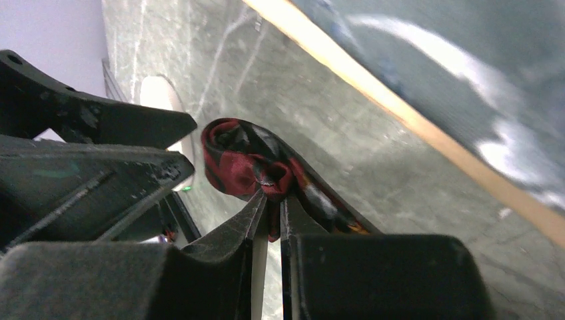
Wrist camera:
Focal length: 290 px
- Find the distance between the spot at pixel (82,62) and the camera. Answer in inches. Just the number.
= 18.4
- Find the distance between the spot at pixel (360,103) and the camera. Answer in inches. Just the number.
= 4.5
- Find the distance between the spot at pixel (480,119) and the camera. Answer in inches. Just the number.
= 1.2
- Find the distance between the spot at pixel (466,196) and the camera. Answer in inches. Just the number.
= 3.6
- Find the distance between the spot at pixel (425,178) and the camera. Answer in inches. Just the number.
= 3.9
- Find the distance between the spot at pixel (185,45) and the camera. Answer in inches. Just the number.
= 8.9
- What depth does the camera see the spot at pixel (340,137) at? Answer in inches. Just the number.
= 4.9
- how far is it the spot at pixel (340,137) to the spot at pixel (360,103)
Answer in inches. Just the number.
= 0.7
